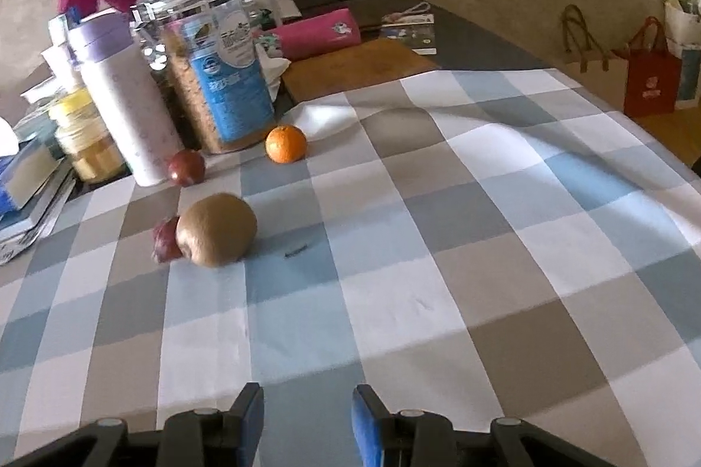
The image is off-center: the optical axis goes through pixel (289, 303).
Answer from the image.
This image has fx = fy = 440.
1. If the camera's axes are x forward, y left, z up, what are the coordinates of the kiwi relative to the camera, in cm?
(30.0, 6.3, 3.9)
